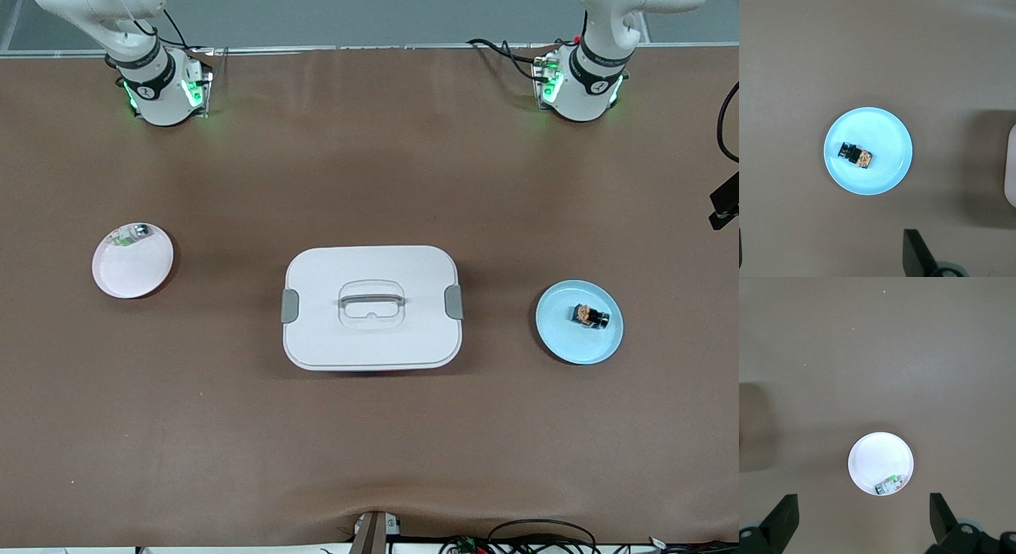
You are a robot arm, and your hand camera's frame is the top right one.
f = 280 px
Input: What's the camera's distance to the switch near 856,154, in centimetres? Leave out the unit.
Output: 57
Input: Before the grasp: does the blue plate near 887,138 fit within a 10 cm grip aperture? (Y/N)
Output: N
